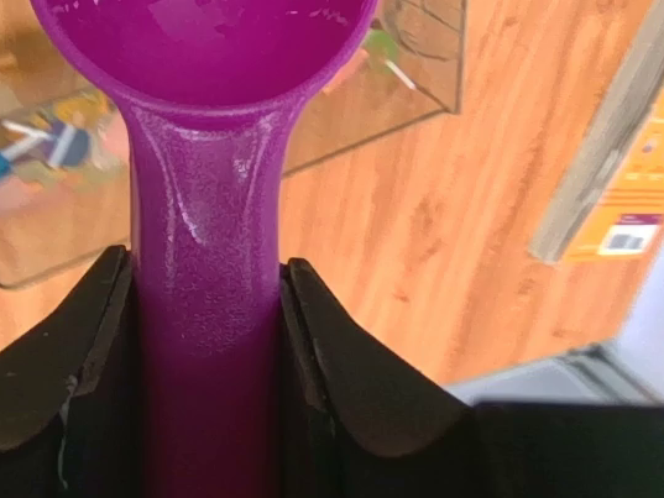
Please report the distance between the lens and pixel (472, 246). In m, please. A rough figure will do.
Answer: 0.58 m
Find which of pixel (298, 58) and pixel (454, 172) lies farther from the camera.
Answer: pixel (454, 172)
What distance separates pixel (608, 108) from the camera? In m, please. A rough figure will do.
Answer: 0.56 m
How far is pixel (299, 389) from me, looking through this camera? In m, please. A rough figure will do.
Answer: 0.09 m
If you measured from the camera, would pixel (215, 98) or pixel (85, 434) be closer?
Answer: pixel (85, 434)
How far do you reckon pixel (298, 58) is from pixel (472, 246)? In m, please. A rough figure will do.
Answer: 0.47 m
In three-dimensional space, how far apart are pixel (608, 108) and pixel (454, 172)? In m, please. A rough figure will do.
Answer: 0.12 m
